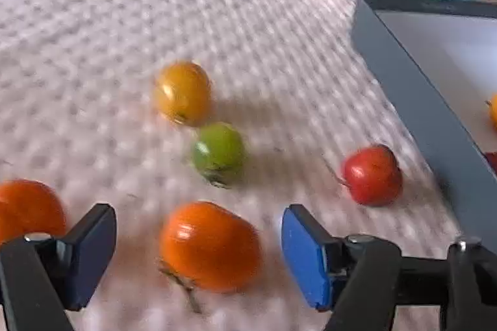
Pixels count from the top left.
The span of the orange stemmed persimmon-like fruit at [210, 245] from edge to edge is 4.0 centimeters.
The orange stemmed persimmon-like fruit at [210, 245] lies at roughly 17.4 centimeters from the camera.
